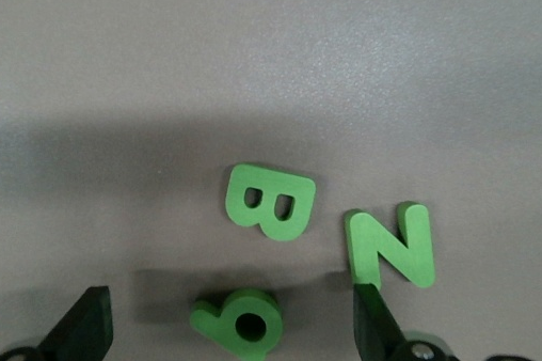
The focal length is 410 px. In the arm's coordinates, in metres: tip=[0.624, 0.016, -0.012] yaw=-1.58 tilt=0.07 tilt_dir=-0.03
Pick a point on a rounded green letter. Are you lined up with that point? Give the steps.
Rounded green letter: at (239, 324)
Spot straight below the gripper: (233, 292)
Error right in the picture ≈ 0.002 m
Error up in the picture ≈ -0.010 m
Picture right, in the arm's axes = (cos(yaw), sin(yaw)) = (cos(-1.58), sin(-1.58)) = (-0.009, -1.000)
Picture up, in the arm's axes = (-sin(yaw), cos(yaw)) = (1.000, -0.009)
Move = error right × picture right + error up × picture up = 0.002 × (-0.009, -1.000) + (-0.010) × (1.000, -0.009) = (-0.010, -0.002) m
Goal = tip + move = (0.624, 0.016) + (-0.010, -0.002) = (0.614, 0.014) m
Length of the move = √((-0.010)² + (-0.002)²) = 0.010 m
Lined up (within 0.02 m)? 0.010 < 0.02, so yes
